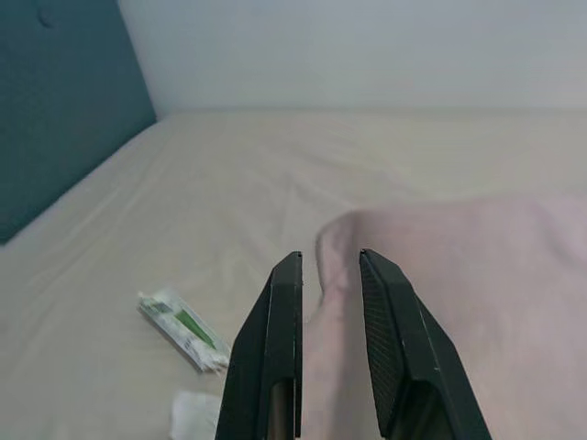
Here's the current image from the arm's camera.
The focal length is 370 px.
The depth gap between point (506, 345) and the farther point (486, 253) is 6.0 cm.
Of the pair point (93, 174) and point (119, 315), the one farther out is point (93, 174).
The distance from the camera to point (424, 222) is 33.1 cm.
